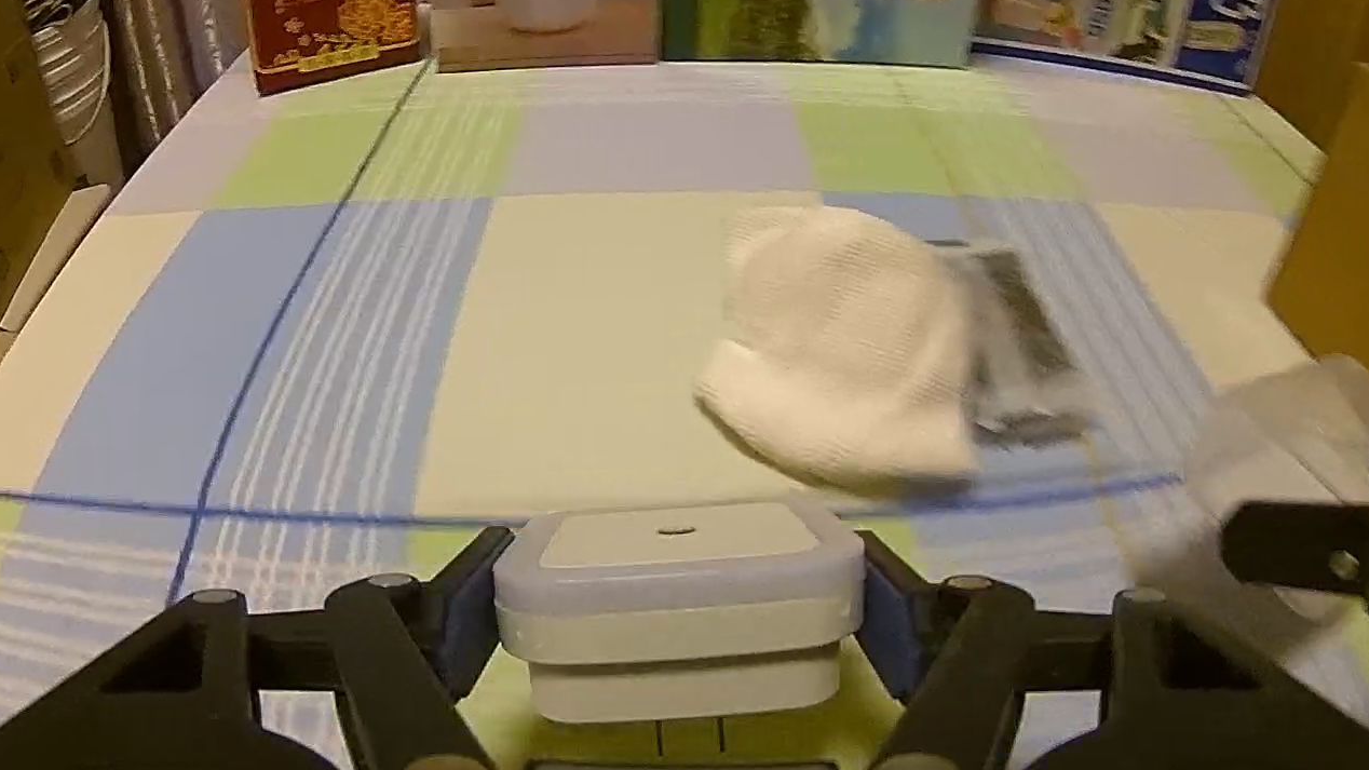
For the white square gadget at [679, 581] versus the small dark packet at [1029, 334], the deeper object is the small dark packet.
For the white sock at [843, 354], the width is 3 inches.
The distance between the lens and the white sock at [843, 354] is 9 inches.
